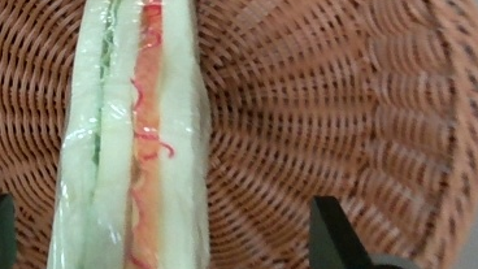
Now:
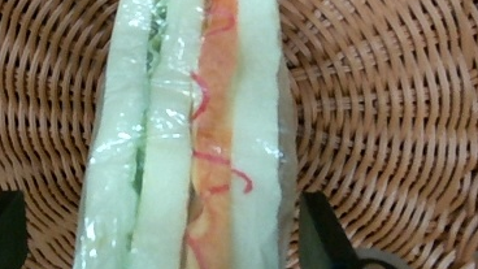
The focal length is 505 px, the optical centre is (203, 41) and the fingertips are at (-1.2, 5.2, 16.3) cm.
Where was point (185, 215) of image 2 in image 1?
[128, 175]
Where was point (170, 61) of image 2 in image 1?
[117, 71]
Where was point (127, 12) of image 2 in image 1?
[86, 38]
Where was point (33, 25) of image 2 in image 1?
[20, 52]
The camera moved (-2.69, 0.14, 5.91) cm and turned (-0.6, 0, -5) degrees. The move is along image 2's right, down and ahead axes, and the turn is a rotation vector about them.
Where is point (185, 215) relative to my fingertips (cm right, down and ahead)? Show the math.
In image 1: (128, 175)
Lens distortion: small
Corrected for the turn = (128, 175) rotated by (0.6, 0, 5) degrees = (117, 162)
Parallax in x = 117 - 185 = -68 px
Pixels from centre = 117 - 203 = -86 px
Depth = (focal length × move right - pixels from centre × move ahead) / parallax = (505 × (-2.69) - (-86) × 5.91) / (-68) = (-1358.45 - (-508.26)) / (-68) = -850.19 / (-68) = 12.5 cm
Right of the camera = (x - centre x) × depth / focal length = (185 - 203) × 12.5 / 505 = -0.4 cm
Down from the camera = (y - centre y) × depth / focal length = (215 - 41) × 12.5 / 505 = 4.3 cm
Offset = (right, down, depth) - fingertips = (-0.4, 4.3, 12.5) - (-1.2, 5.2, 16.3) = (0.8, -0.9, -3.8) cm
If I closed now, would that point be between the fingertips? maybe
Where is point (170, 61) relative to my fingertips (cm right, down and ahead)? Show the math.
In image 1: (117, 71)
Lens distortion: small
Corrected for the turn = (117, 71) rotated by (0.6, 0, 5) degrees = (115, 58)
Parallax in x = 115 - 170 = -55 px
Pixels from centre = 115 - 203 = -88 px
Depth = (focal length × move right - pixels from centre × move ahead) / parallax = (505 × (-2.69) - (-88) × 5.91) / (-55) = (-1358.45 - (-520.08)) / (-55) = -838.37 / (-55) = 15.2 cm
Right of the camera = (x - centre x) × depth / focal length = (170 - 203) × 15.2 / 505 = -1.0 cm
Down from the camera = (y - centre y) × depth / focal length = (61 - 41) × 15.2 / 505 = 0.6 cm
Offset = (right, down, depth) - fingertips = (-1.0, 0.6, 15.2) - (-1.2, 5.2, 16.3) = (0.2, -4.6, -1.1) cm
If I closed now, would that point be between the fingertips? no
